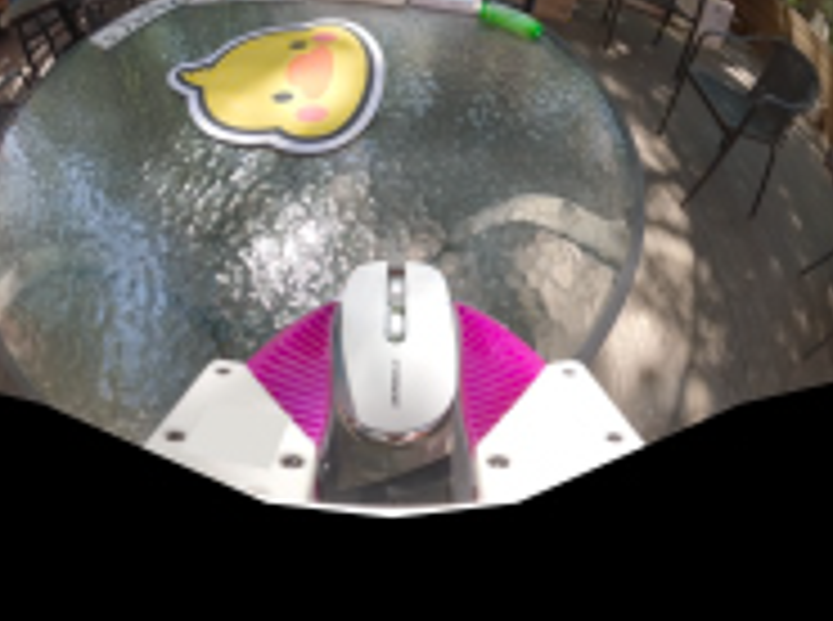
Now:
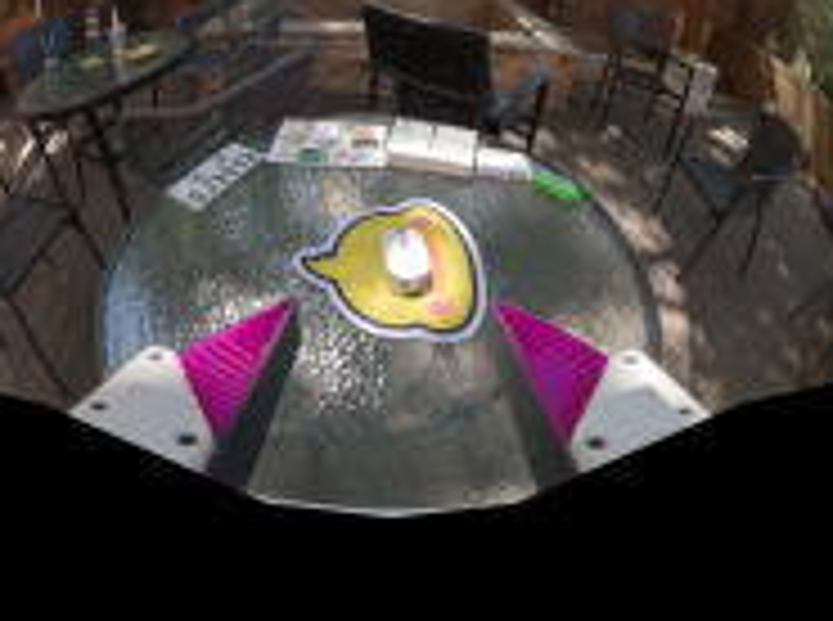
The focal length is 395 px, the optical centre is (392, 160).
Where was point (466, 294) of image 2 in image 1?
[349, 103]
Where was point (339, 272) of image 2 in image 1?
[209, 80]
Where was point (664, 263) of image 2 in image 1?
[668, 184]
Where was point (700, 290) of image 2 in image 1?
[706, 220]
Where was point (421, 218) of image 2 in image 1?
[325, 33]
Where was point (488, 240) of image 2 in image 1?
[406, 62]
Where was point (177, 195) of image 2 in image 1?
[95, 39]
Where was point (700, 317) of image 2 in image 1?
[705, 250]
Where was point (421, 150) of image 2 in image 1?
out of view
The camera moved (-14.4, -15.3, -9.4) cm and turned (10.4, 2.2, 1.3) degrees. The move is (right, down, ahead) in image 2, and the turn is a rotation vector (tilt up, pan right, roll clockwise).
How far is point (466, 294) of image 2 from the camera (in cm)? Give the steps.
Match in image 1: (349, 103)
Lens distortion: small
Corrected for the turn = (349, 103) rotated by (-10.4, -2.2, -1.3) degrees = (334, 176)
Shift in x = 334 − 466 = -132 px
Pixels from centre = 334 − 392 = -58 px
Depth = (focal length × move right − pixels from centre × move ahead) / shift = (395 × (-14.4) − (-58) × (-9.4)) / (-132) = (-5688 − 545.2) / (-132) = -6233.2 / (-132) = 47.2 cm
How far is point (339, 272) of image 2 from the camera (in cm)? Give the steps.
Match in image 1: (209, 80)
Lens distortion: too large to triangulate
Depth by eye ≈ 48.3 cm
